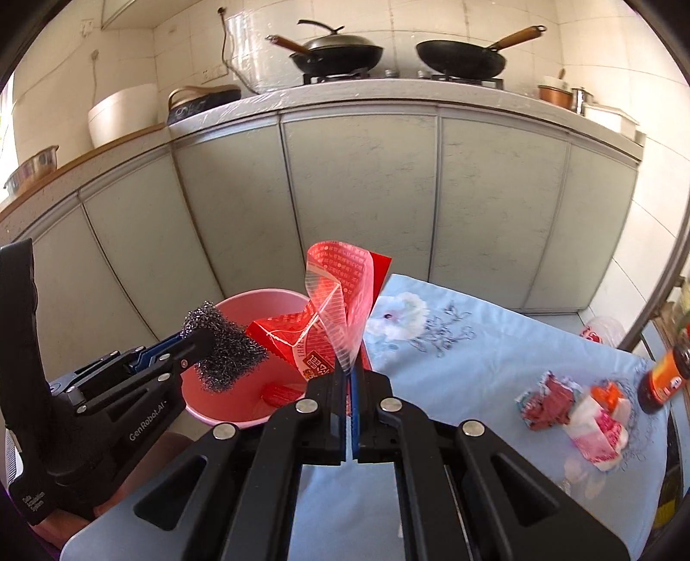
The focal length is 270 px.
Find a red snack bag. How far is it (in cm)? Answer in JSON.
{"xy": [343, 281], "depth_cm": 13.9}
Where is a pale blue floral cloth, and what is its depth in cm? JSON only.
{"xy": [456, 355], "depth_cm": 28.4}
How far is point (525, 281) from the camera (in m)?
0.763
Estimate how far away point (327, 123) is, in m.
0.564
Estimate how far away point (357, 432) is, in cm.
7.2
